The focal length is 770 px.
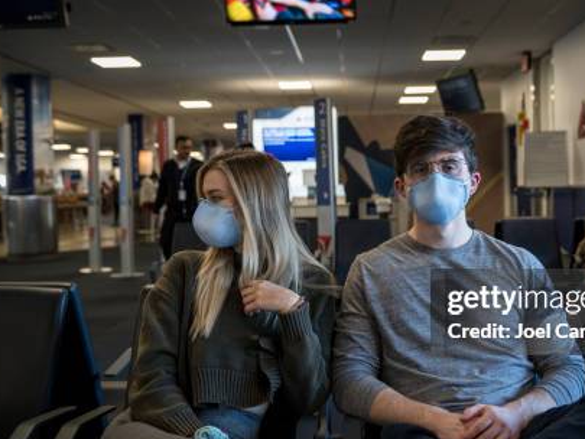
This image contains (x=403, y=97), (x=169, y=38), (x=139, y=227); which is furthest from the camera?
(x=139, y=227)

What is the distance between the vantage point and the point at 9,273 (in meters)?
10.5

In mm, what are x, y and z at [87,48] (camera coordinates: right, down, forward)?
(-2688, -2253, 10366)

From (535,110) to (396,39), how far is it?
3.06 metres

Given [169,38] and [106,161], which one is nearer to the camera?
[169,38]

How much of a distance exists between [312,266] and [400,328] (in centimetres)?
31

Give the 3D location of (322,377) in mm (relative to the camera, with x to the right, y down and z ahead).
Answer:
(73, 376, 1838)

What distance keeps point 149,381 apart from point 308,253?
52 cm

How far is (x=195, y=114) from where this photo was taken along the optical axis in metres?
18.7

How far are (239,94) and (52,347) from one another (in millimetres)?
13425

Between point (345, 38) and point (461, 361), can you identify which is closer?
point (461, 361)

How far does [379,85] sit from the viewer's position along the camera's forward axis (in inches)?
562

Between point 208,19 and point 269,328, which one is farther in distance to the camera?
point 208,19

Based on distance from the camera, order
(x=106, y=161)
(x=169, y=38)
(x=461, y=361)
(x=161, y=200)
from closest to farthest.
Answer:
(x=461, y=361)
(x=161, y=200)
(x=169, y=38)
(x=106, y=161)

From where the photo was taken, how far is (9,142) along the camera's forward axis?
12079 millimetres

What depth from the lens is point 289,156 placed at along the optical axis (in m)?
7.61

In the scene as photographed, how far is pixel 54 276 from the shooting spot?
395 inches

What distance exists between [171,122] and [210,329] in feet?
29.9

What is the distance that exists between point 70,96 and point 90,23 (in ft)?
21.4

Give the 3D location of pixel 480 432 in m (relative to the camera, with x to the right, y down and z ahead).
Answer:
(0.40, 0.45, 1.62)

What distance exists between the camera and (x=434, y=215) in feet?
6.03

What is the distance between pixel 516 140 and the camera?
44.1 ft

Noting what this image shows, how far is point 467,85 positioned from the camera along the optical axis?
39.7ft
